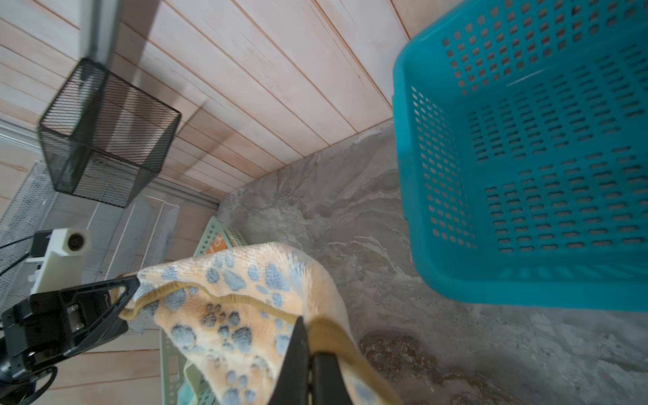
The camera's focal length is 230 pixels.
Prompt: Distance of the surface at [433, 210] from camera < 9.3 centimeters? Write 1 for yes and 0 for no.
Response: 0

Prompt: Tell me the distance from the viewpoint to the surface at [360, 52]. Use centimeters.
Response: 30.4

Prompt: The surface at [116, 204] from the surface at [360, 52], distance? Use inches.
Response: 24.4

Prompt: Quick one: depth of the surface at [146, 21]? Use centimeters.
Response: 30.6

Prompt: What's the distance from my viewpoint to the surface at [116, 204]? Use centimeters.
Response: 54.9

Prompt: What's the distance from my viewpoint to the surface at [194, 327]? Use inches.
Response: 9.4

